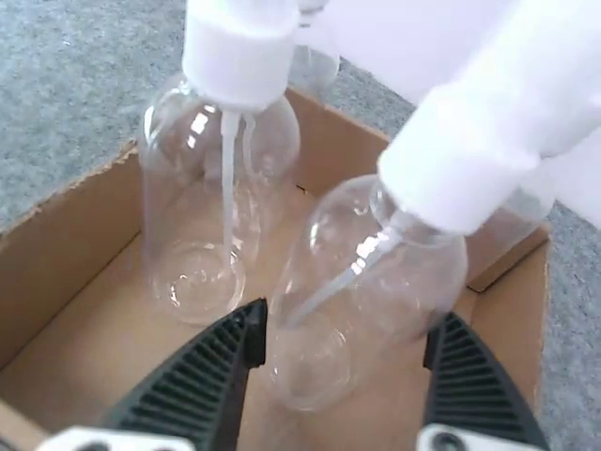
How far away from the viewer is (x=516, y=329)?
0.167 meters

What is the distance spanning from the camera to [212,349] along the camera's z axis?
98 millimetres

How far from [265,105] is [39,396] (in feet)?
0.408

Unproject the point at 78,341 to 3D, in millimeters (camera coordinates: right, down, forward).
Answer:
(-84, 42, 154)

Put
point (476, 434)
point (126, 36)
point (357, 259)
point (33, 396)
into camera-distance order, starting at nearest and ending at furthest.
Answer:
point (476, 434)
point (357, 259)
point (33, 396)
point (126, 36)

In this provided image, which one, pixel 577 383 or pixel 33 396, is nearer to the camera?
pixel 33 396

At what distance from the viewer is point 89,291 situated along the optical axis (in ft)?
0.542

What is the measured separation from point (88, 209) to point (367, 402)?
0.419 ft

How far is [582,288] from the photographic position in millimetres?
250

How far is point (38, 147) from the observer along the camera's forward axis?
198mm

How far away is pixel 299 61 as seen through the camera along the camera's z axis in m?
0.139

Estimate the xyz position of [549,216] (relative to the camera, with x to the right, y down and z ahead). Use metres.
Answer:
(0.159, -0.007, 0.281)

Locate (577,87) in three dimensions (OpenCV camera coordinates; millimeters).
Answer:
(41, -21, 65)

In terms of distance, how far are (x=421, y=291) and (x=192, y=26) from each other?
2.96 inches

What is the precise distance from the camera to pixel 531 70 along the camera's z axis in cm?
6.7

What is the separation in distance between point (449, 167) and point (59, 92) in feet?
0.726

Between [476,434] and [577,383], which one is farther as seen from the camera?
[577,383]

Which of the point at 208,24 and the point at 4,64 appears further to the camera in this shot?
the point at 4,64

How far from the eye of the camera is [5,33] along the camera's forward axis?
0.236 meters

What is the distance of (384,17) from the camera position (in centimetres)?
29.1

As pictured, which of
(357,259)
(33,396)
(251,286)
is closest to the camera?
(357,259)

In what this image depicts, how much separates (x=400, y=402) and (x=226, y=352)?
0.106m
